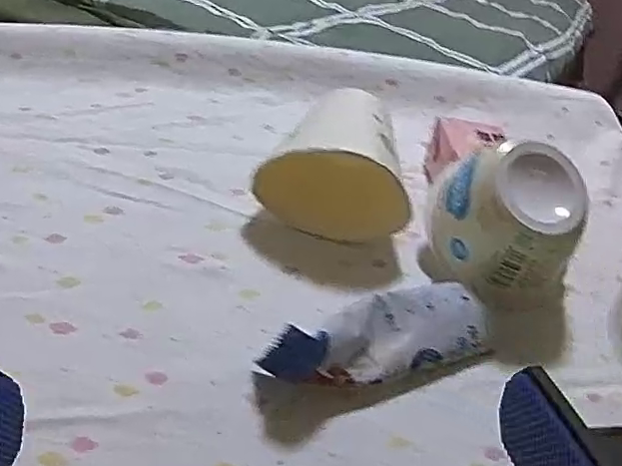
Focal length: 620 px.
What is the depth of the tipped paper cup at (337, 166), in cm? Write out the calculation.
Real size ≈ 8.0 cm
Edges: (294, 130), (406, 226)
Size in pixels = √((406 - 294)² + (226 - 130)²) = 148 px
Distance from the camera = focal length · real size / size in pixels = 620 · 8.0 / 148 = 33.5 cm
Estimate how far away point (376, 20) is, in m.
1.253
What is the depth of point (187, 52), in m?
0.472
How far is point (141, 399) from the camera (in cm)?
24.0
